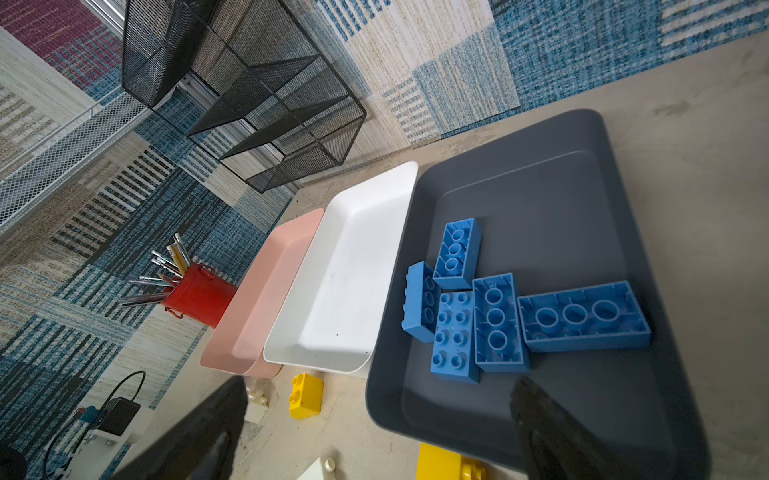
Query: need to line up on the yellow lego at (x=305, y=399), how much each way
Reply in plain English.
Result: 0.074m to the left and 0.176m down in the end effector's frame.
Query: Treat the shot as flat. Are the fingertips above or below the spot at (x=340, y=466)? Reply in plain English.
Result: The fingertips appear above the spot at (x=340, y=466) in the shot.
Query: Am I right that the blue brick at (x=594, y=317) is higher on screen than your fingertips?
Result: Yes.
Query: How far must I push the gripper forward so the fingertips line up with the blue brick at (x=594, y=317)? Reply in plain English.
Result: Estimated 0.066m.
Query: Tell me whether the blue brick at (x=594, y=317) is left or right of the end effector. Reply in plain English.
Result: Pretty sure it's right.
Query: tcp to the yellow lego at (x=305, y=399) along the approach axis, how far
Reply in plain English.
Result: Approx. 0.117m.
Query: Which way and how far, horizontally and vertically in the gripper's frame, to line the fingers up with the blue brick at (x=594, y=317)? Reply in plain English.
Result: The sideways and vertical offset from the gripper's axis to the blue brick at (x=594, y=317) is 0.135m to the right and 0.030m down.
